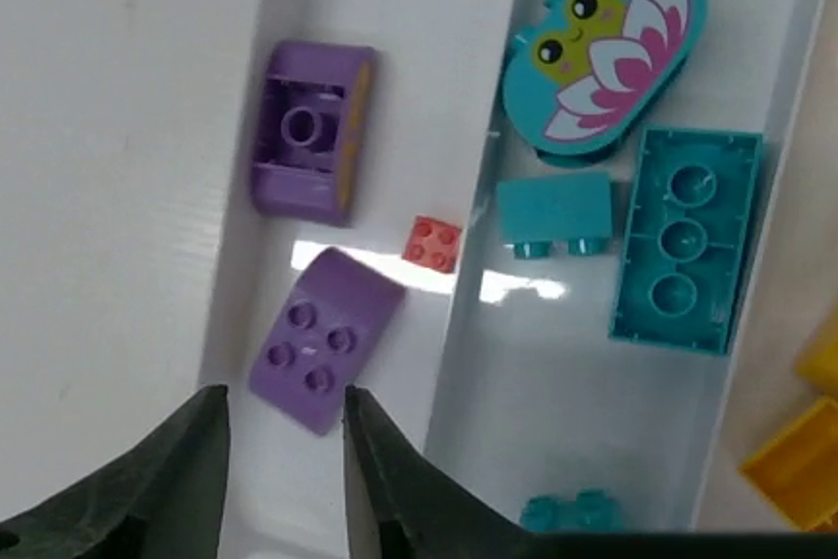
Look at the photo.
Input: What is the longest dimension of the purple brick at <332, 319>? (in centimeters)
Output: It's about 5.9cm long.
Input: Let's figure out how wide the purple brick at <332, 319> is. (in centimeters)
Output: Approximately 3.3cm.
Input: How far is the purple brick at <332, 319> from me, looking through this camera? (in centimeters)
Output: The depth is 25.8cm.
